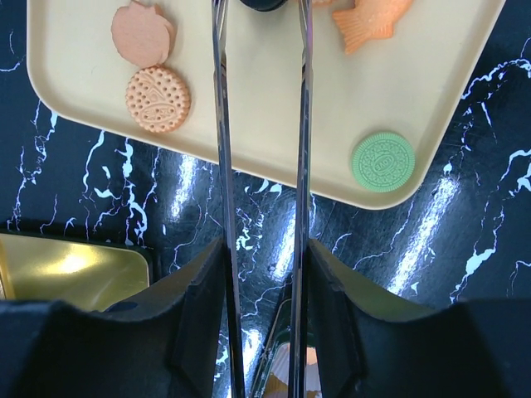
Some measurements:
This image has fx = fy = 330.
Prompt: To make the centring error on the orange cookie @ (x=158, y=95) worse, should the camera be rotated right or left?
Response: right

Prompt: If this photo were printed as a transparency, would the tray @ (x=401, y=84) appear on the right or left when viewed face-down?
Response: left

Prompt: Suppose someone pokes the tray @ (x=401, y=84) so it slides right in the picture; does it go away from the centre or toward the centre of the frame?
Response: away from the centre

